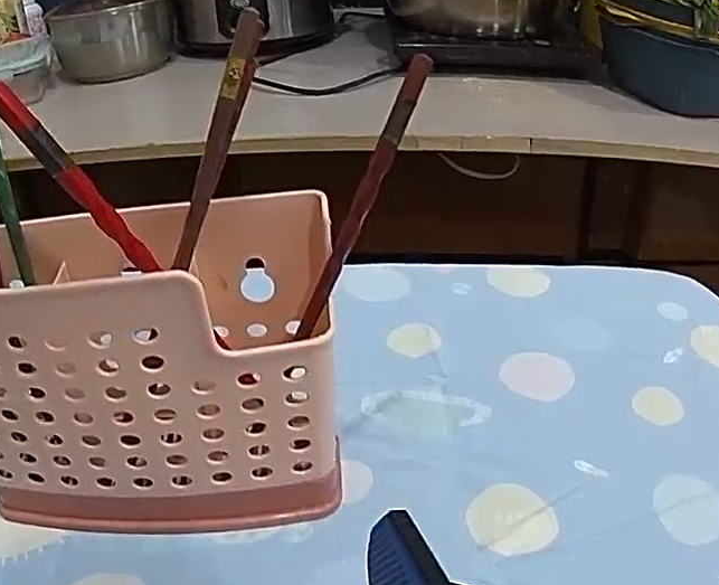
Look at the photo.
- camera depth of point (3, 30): 98 cm
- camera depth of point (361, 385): 41 cm
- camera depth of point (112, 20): 85 cm
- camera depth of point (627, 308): 48 cm
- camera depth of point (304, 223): 31 cm
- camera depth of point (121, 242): 24 cm
